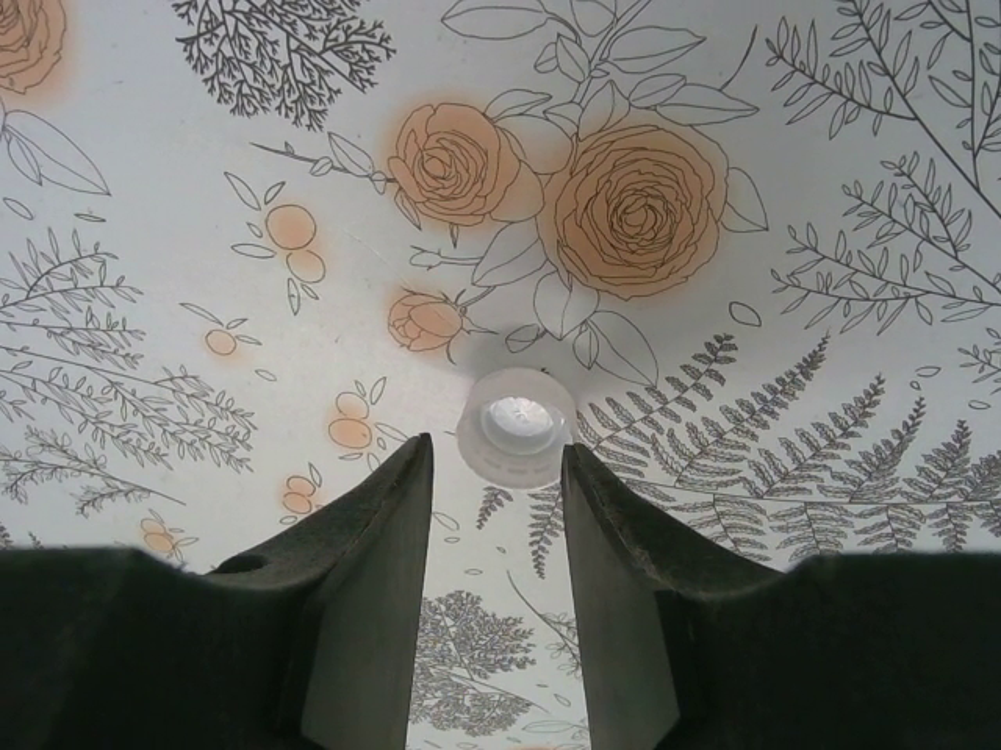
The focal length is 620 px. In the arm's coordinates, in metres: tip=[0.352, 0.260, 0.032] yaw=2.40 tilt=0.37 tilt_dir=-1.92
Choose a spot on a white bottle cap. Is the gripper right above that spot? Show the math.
White bottle cap: pixel (516, 428)
Spot straight below the gripper: (505, 418)
Gap right in the image ≈ 0.003 m
Gap up in the image ≈ -0.003 m
Image right, in the arm's axes = (cos(yaw), sin(yaw)) = (cos(2.40), sin(2.40)) = (-0.737, 0.675)
Image up, in the arm's axes = (-sin(yaw), cos(yaw)) = (-0.675, -0.737)
Move = gap right × image right + gap up × image up = 0.003 × (-0.737, 0.675) + (-0.003) × (-0.675, -0.737) = (0.000, 0.004) m
New position = tip + move = (0.352, 0.260) + (0.000, 0.004) = (0.352, 0.264) m
Distance to move = √(0.000² + 0.004²) = 0.004 m
Lined up (within 0.02 m)? 0.004 < 0.02, so yes
